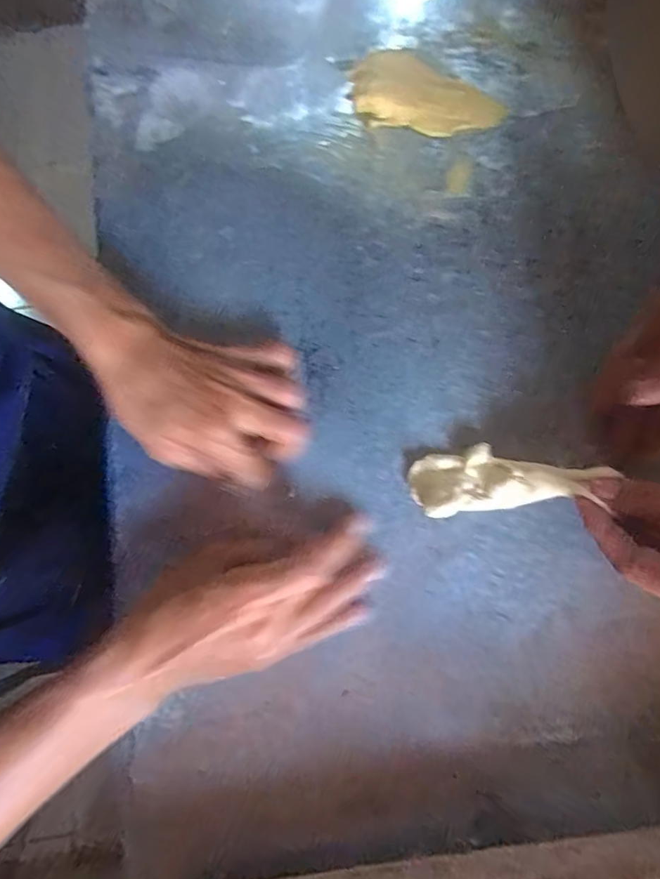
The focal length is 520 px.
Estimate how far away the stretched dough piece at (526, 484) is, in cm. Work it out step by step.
Opposite edges: (408, 490), (621, 475)
Physical size: about 14.2 cm
Size in the image = sqrt((621 - 408)^2 + (490 - 475)^2) = 214 px
Depth = focal length * physical size / size in the image = 520 * 14.2 / 214 = 34.5 cm
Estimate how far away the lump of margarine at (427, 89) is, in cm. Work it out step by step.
Opposite edges: (348, 79), (506, 111)
Physical size: about 12.6 cm
Size in the image = sqrt((506 - 348)^2 + (111 - 79)^2) = 161 px
Depth = focal length * physical size / size in the image = 520 * 12.6 / 161 = 40.7 cm
